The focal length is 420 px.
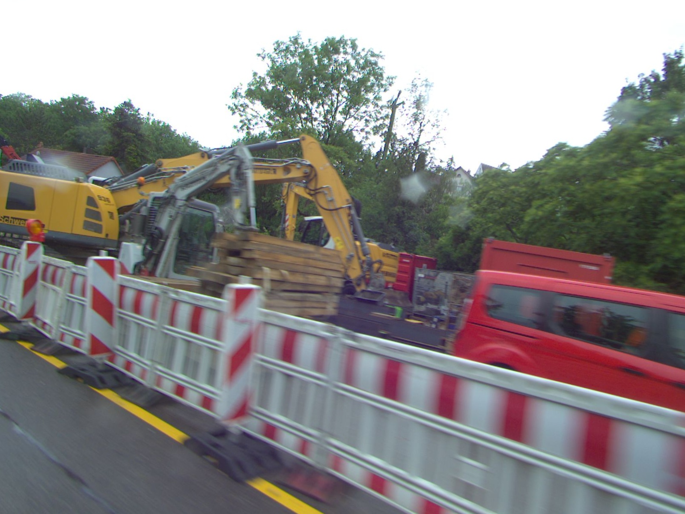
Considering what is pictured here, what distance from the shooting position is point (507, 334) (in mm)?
4861

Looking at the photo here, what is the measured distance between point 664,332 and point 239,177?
20.6ft

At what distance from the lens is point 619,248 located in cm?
1274

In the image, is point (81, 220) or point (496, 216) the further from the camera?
point (496, 216)

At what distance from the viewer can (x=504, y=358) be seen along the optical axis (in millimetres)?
4820

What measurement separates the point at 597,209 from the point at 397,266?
6.67m

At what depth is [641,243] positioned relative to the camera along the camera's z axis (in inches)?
458

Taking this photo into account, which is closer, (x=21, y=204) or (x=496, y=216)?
(x=21, y=204)

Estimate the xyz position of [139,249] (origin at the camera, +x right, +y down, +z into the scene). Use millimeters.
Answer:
(-3883, -138, 8411)

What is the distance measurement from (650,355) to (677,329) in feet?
1.18

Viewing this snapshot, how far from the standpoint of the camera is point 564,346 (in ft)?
14.7

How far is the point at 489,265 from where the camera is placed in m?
8.79

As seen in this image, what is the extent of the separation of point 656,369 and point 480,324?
6.04ft

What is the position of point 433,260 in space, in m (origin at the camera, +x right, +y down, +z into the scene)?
(4.31, 0.15, 19.67)

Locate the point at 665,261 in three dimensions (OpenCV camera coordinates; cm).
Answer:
(845, 12, 1051)

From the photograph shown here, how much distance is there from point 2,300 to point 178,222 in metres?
3.01

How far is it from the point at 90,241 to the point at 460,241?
49.2ft

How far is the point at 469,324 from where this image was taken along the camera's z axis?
5237 millimetres

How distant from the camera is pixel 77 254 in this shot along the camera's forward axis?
12.0 meters

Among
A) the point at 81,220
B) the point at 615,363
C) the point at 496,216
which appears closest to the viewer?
the point at 615,363

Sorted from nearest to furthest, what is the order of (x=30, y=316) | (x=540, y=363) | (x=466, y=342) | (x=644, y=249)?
(x=540, y=363) → (x=466, y=342) → (x=30, y=316) → (x=644, y=249)

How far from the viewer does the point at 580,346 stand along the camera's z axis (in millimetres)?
4383

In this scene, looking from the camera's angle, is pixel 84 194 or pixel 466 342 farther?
pixel 84 194
